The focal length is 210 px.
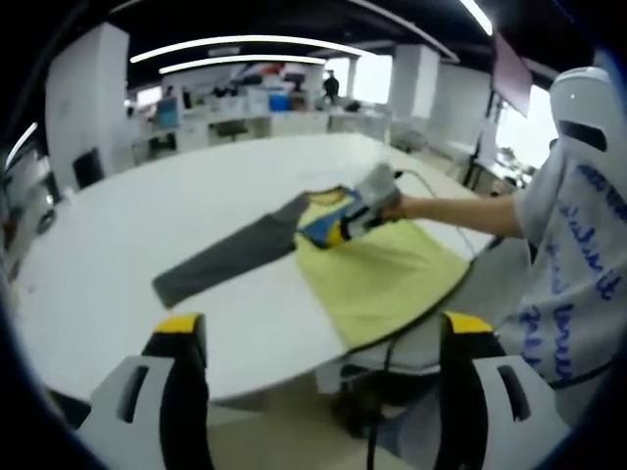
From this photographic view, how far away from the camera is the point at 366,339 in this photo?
28.5 cm

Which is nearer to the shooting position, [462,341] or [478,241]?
[462,341]

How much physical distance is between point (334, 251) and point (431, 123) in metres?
5.211

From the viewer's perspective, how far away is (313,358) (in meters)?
0.260

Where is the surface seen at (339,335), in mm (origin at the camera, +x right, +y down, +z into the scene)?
(29, 164, 293)

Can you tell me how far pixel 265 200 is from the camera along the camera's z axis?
0.587 meters

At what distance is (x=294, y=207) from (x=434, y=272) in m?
0.389

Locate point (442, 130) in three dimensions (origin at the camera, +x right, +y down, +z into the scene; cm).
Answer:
(286.5, -232.3, 392.8)

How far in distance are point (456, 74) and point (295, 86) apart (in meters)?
4.051

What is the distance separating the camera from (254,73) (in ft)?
14.020

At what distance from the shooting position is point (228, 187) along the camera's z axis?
0.633 m

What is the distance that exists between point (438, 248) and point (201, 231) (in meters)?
0.593

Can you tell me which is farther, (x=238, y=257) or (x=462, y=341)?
(x=238, y=257)

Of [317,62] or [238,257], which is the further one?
[317,62]

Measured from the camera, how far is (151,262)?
34.9 centimetres

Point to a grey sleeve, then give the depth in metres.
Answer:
(225, 262), 0.385 metres

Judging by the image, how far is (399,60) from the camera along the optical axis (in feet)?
10.698

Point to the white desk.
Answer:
[118,246]

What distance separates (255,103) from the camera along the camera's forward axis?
2.151 m
